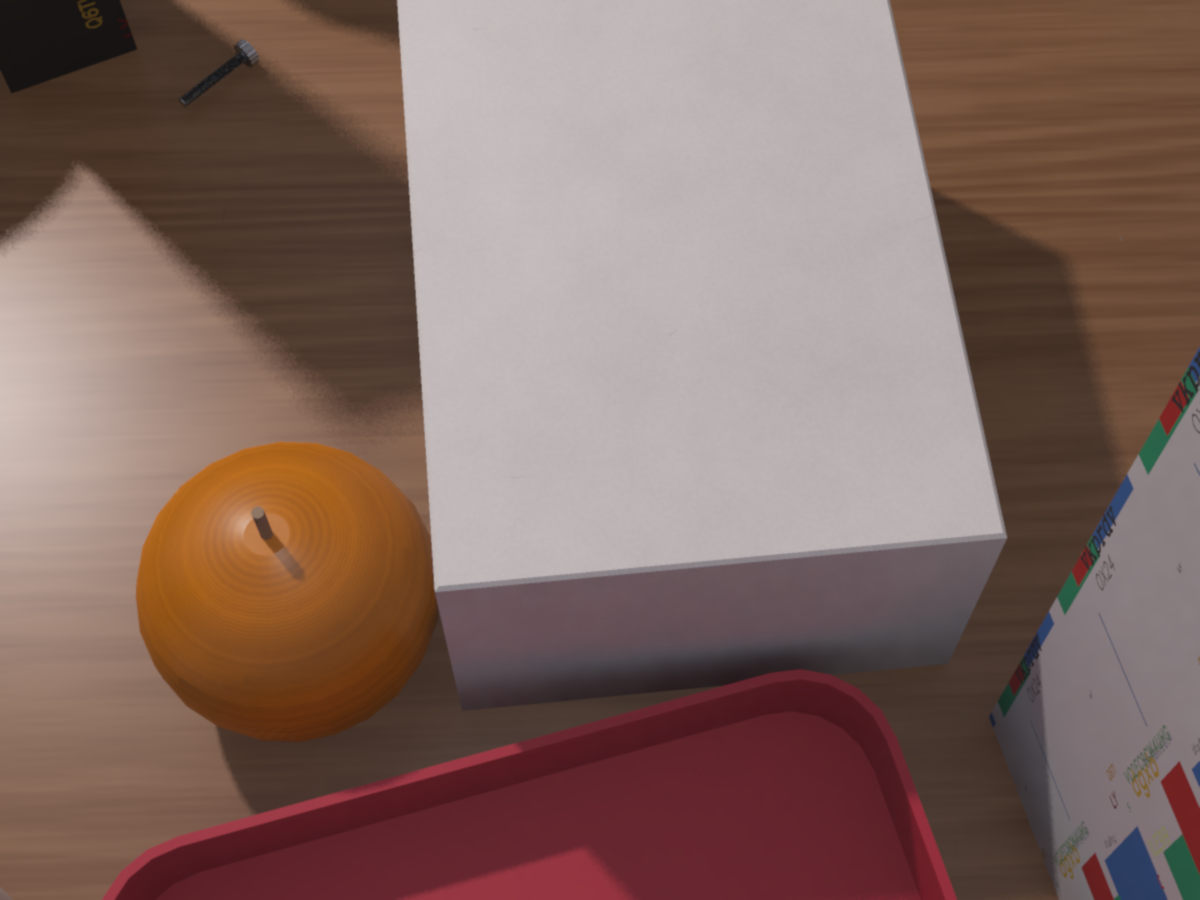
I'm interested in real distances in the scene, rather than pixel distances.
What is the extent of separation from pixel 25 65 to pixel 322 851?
22.2cm

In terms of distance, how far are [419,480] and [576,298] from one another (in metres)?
0.080

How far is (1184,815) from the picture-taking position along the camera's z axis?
30.3 centimetres

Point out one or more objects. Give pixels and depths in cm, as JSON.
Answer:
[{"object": "box", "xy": [685, 348], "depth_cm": 36.2}]

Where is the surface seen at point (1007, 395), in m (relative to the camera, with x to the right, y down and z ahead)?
(0.097, -0.013, 0.436)

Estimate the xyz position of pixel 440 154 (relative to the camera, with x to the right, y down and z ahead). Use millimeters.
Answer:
(-33, -62, 384)

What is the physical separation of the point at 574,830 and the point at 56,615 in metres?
0.127

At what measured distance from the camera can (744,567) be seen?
1.129ft

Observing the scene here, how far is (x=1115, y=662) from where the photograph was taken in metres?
0.317

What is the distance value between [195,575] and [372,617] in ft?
0.116

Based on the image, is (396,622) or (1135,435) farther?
(1135,435)

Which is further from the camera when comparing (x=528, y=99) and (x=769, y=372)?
(x=528, y=99)

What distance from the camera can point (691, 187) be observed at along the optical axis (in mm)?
379

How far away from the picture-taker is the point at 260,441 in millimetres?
432

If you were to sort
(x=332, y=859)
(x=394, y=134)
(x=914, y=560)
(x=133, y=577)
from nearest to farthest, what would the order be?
(x=914, y=560) < (x=332, y=859) < (x=133, y=577) < (x=394, y=134)

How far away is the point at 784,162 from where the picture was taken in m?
0.382

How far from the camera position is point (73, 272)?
0.454 m

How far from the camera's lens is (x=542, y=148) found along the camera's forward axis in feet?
1.260
